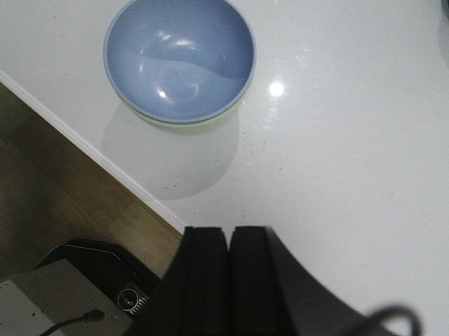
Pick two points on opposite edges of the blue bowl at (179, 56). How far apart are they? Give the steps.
True size ≈ 13.3 cm
Opposite edges: (104, 62), (254, 62)
Size in the image = 254 - 104 = 150 px
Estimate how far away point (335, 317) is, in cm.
7.2
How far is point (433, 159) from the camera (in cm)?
35.7
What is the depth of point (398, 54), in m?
0.40
